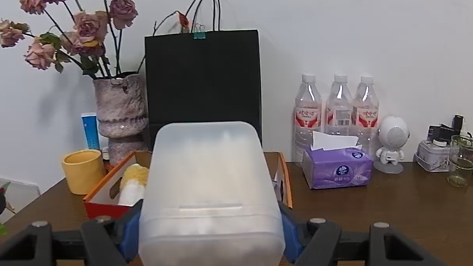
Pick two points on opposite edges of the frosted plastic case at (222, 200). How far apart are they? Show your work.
True span ≈ 5.5 cm
Edge pixels: (142, 204), (277, 198)
Apparent span = sqrt((277 - 142)^2 + (204 - 198)^2) = 135 px
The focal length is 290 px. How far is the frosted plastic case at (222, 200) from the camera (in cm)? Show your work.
Depth = focal length * true span / apparent span = 290 * 5.5 / 135 = 11.8 cm
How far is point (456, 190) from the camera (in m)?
0.484
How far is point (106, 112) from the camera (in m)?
0.677
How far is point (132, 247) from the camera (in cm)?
10.1
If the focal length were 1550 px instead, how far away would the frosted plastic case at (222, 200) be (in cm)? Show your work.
Depth = focal length * true span / apparent span = 1550 * 5.5 / 135 = 63.1 cm
